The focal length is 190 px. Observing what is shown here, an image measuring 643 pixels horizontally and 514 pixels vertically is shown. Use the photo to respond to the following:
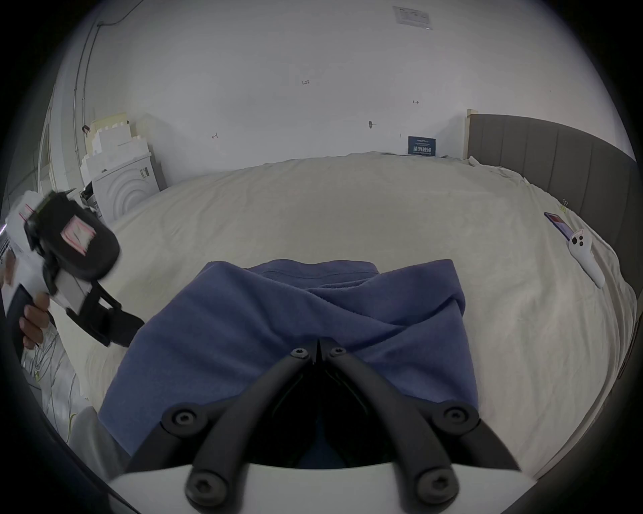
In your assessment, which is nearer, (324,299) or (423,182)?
(324,299)

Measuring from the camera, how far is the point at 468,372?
0.078 metres

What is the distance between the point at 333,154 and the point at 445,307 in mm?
1096

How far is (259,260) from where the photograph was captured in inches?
8.57

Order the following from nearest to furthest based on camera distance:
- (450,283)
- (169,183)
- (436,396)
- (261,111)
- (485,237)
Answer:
(436,396) < (450,283) < (485,237) < (261,111) < (169,183)

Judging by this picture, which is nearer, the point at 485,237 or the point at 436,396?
the point at 436,396

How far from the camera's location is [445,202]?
300mm

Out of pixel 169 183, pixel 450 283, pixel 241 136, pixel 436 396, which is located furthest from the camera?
pixel 169 183

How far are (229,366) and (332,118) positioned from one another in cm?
114.9

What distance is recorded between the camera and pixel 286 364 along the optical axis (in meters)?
0.074

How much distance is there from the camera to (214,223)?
31.9cm

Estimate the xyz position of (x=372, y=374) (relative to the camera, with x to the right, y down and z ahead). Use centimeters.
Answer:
(2.0, 4.7, 6.5)

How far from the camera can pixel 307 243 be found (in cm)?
23.7

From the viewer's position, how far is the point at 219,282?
4.99 inches

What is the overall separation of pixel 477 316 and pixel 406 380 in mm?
97

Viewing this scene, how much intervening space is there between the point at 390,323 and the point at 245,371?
96mm

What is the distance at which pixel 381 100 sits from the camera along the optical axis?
77.4cm

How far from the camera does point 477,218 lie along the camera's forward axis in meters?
0.249

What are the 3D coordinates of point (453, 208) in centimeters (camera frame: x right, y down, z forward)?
(23.4, -8.7, 27.9)

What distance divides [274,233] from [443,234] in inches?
9.31

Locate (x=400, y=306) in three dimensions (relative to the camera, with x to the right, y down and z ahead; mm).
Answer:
(49, 30, 110)

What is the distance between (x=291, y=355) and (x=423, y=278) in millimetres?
91

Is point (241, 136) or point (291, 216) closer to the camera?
point (291, 216)
